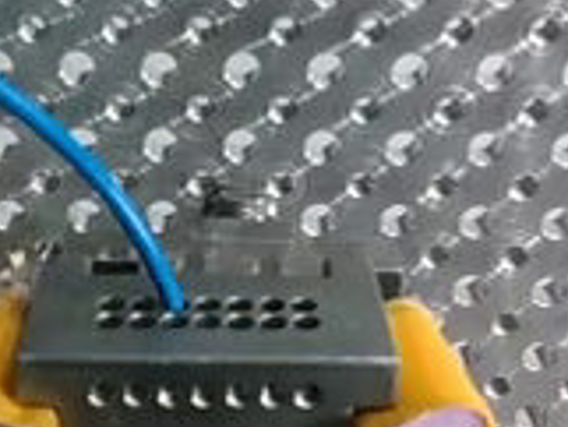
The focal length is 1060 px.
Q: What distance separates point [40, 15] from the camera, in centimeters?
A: 24.5 centimeters
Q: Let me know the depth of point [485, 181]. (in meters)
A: 0.268 meters
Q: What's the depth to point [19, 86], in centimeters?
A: 25.3 centimeters
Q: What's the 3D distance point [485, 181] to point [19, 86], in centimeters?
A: 11.7 centimeters
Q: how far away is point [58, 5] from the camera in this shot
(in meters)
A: 0.244 meters
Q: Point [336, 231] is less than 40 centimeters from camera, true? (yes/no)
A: yes
